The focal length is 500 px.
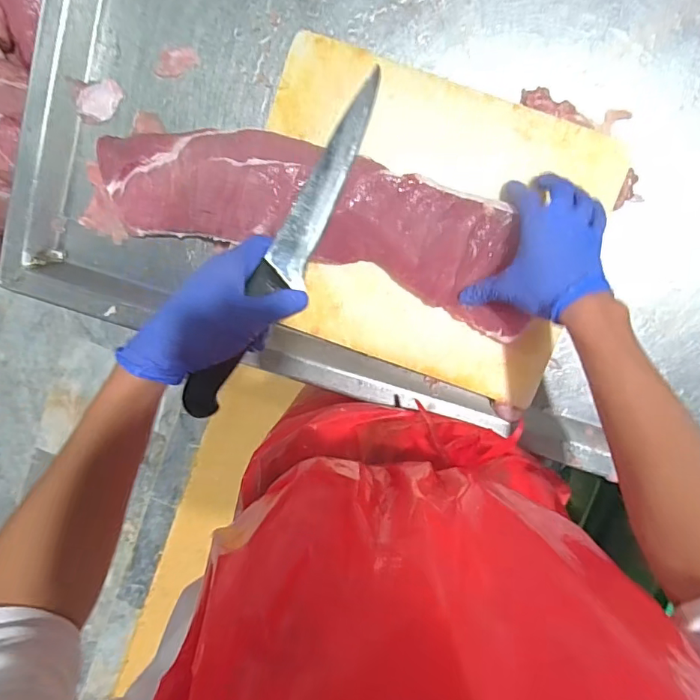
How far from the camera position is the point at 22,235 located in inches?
22.72

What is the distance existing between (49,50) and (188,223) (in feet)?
0.805

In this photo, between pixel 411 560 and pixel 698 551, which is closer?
pixel 411 560

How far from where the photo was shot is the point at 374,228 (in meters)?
0.511

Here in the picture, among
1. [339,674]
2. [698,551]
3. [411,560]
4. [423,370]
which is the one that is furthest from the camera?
[423,370]

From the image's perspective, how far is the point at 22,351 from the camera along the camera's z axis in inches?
62.58

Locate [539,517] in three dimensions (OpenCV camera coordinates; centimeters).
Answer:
(12.9, 11.4, 33.6)

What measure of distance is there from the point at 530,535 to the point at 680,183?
17.87 inches

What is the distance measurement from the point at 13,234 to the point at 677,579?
721 millimetres

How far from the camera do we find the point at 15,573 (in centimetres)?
33.4

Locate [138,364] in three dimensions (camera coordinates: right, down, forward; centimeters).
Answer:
(-14.9, 1.0, 34.8)

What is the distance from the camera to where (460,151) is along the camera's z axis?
53.6 cm

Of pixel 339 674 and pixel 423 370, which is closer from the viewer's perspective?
pixel 339 674

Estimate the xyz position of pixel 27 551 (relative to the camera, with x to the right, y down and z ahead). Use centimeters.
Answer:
(-22.0, 13.7, 33.9)

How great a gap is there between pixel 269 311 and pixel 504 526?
228mm

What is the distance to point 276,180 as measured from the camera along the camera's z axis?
1.640ft

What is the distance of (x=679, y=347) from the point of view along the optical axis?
22.18 inches

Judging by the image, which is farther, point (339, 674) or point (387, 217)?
point (387, 217)

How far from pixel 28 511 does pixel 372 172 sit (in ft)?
1.366

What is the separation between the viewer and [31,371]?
5.311 feet

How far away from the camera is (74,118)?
22.22 inches

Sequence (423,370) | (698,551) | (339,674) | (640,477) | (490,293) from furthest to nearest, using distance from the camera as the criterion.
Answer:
(423,370)
(490,293)
(640,477)
(698,551)
(339,674)

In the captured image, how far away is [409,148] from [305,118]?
116mm
